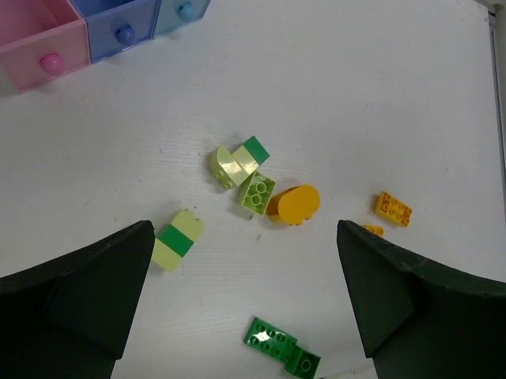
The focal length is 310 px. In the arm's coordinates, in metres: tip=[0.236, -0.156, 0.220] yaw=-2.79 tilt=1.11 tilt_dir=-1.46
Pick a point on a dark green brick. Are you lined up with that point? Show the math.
Dark green brick: pixel (171, 236)
Spot straight below the gripper: (174, 236)
Error right in the picture ~ -0.003 m
Error up in the picture ~ 0.001 m
Picture right, in the arm's axes = (cos(yaw), sin(yaw)) = (cos(-2.79), sin(-2.79)) = (-0.939, -0.344)
Picture up, in the arm's axes = (-sin(yaw), cos(yaw)) = (0.344, -0.939)
Move = error right * picture right + error up * picture up = -0.003 * (-0.939, -0.344) + 0.001 * (0.344, -0.939) = (0.003, 0.000) m
Target = tip + move = (0.236, -0.156) + (0.003, 0.000) = (0.239, -0.156) m
Length of the move = sqrt(0.003**2 + 0.000**2) = 0.003 m
Lined up (within 0.02 m)? 0.003 < 0.02, so yes
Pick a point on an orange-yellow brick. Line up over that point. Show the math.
Orange-yellow brick: pixel (392, 209)
Spot straight below the gripper: (174, 236)
Error right in the picture ~ 0.323 m
Error up in the picture ~ 0.040 m
Picture right, in the arm's axes = (cos(yaw), sin(yaw)) = (cos(-2.79), sin(-2.79)) = (-0.939, -0.344)
Picture up, in the arm's axes = (-sin(yaw), cos(yaw)) = (0.344, -0.939)
Move = error right * picture right + error up * picture up = 0.323 * (-0.939, -0.344) + 0.040 * (0.344, -0.939) = (-0.290, -0.149) m
Target = tip + move = (0.236, -0.156) + (-0.290, -0.149) = (-0.054, -0.305) m
Length of the move = sqrt((-0.290)**2 + (-0.149)**2) = 0.326 m
Already lined up (within 0.02 m)? 0.326 >= 0.02, so no
